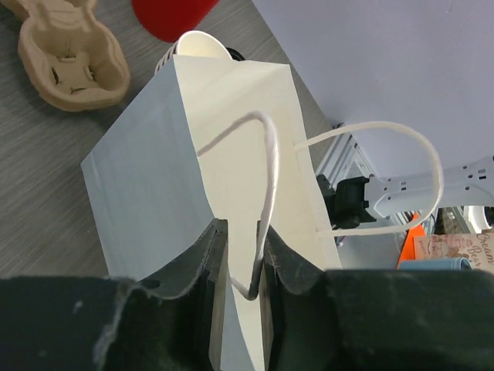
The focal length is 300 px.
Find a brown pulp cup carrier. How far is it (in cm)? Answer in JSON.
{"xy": [72, 58], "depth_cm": 37.8}
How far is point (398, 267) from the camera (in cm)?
86.8
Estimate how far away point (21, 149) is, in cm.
34.5
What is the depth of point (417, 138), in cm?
73.5
